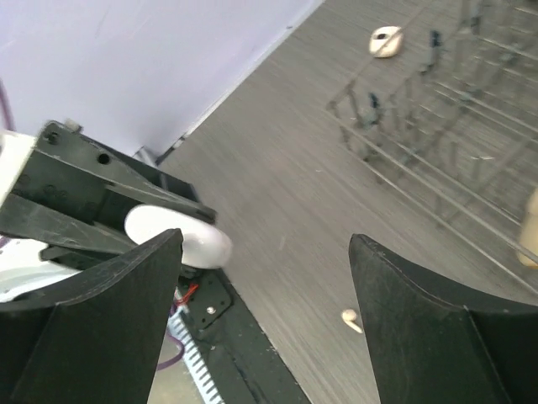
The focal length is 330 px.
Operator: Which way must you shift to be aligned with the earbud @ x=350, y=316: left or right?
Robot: right
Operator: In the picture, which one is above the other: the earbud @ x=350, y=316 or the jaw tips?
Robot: the jaw tips
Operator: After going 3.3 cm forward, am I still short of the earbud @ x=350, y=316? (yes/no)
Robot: yes
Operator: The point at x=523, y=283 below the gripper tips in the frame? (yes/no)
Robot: yes
